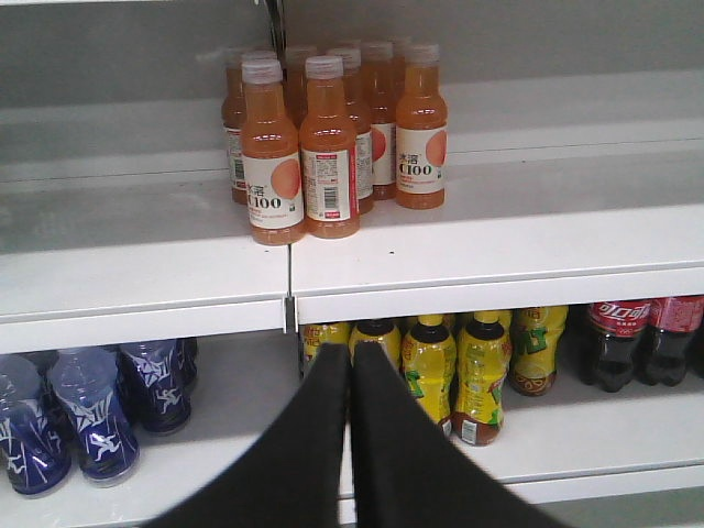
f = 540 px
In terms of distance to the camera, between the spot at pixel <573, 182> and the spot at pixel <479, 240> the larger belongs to the spot at pixel <573, 182>.
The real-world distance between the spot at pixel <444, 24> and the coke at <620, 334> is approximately 49.6cm.
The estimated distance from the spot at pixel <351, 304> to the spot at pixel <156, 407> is 37.6cm.
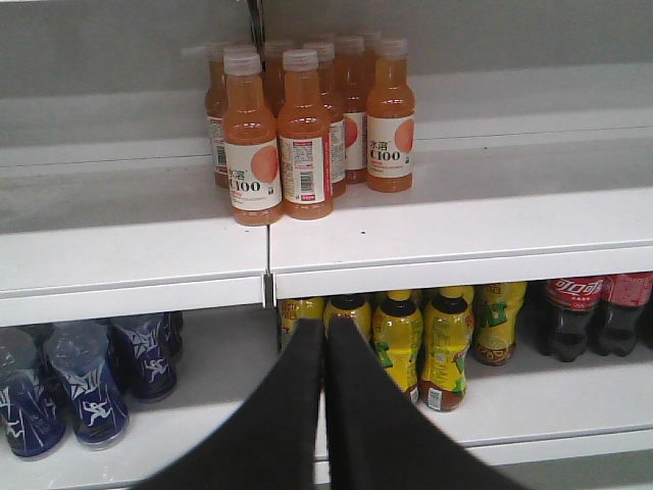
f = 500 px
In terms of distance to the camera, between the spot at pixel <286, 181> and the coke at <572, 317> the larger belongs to the coke at <572, 317>.
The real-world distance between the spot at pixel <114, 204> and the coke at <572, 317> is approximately 68.5cm.
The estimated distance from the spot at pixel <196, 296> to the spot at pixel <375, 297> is 27.0cm.
